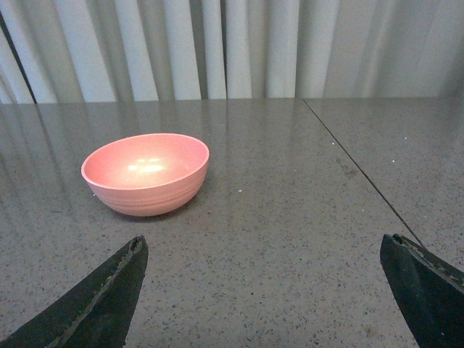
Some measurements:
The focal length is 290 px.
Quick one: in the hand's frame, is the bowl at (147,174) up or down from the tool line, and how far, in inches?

4.5 inches down

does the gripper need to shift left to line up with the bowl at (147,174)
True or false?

true

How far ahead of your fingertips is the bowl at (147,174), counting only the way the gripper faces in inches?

9.8 inches

